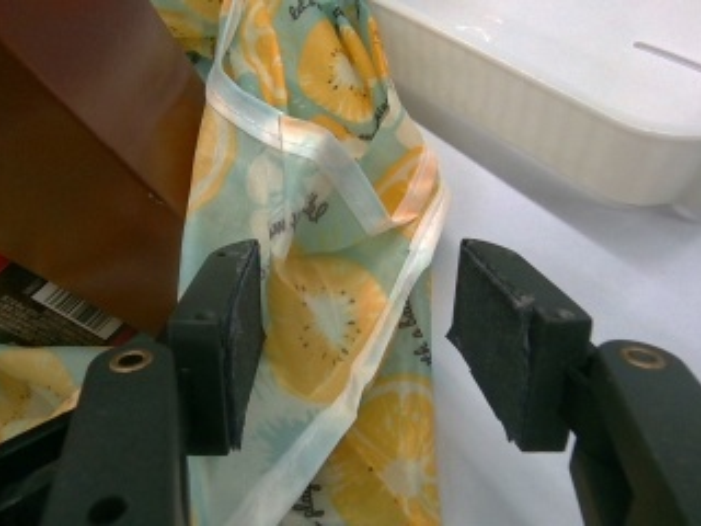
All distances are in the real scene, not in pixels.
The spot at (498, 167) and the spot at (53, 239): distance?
A string stretched from the spot at (498, 167) to the spot at (53, 239) would measure 0.146 meters.
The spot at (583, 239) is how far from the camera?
From the viewpoint of this photo, the spot at (583, 239) is 0.158 meters away.
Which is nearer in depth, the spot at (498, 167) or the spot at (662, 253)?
In the comparison between the spot at (498, 167) and the spot at (662, 253), the closer to the camera is the spot at (662, 253).
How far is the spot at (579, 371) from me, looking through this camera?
The depth of the spot at (579, 371) is 0.073 meters.
